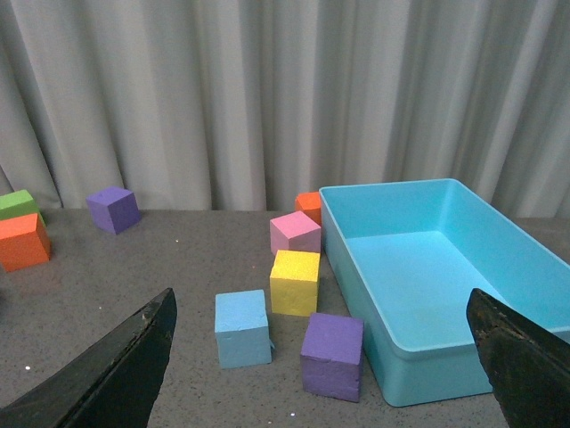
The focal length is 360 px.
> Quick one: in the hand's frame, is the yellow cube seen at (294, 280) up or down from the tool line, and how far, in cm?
21.3 cm down
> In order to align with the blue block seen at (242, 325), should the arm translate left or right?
left
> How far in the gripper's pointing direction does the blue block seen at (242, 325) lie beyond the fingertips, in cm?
19.2 cm
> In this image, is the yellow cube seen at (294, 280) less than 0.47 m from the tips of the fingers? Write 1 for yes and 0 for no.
1
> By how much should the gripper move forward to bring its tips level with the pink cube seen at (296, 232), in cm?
37.2 cm
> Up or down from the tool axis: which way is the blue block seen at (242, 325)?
down
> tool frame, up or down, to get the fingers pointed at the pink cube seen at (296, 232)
down
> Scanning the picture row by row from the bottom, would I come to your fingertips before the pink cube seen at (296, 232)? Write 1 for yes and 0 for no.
1
